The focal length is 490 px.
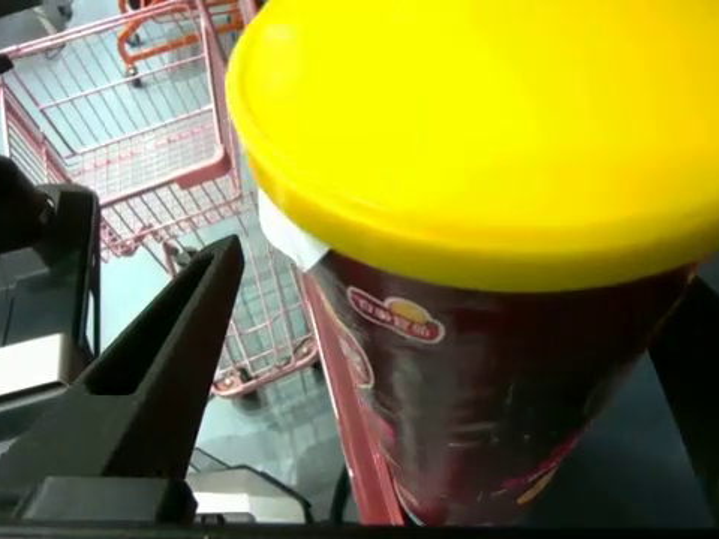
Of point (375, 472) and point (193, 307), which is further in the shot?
point (375, 472)

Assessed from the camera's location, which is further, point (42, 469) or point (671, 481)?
point (671, 481)

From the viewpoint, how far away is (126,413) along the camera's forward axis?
0.077 meters

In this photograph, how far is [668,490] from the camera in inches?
8.09

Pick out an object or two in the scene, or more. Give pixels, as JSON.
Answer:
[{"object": "cart", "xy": [138, 135]}, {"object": "maroon can", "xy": [514, 373]}]

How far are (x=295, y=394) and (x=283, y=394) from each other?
32mm

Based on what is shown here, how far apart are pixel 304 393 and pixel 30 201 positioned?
85.0 cm

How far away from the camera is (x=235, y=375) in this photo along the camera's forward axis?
4.096ft

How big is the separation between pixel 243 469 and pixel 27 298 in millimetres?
606

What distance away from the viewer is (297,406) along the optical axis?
4.038 feet

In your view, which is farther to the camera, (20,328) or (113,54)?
(113,54)

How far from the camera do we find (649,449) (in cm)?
21.8

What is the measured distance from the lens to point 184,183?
71.9cm

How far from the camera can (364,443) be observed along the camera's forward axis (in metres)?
0.255

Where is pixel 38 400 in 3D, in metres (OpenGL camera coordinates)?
(-0.274, -0.112, -0.436)

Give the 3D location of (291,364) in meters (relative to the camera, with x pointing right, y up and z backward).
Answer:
(-0.167, -0.235, -1.225)

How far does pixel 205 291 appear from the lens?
103 mm
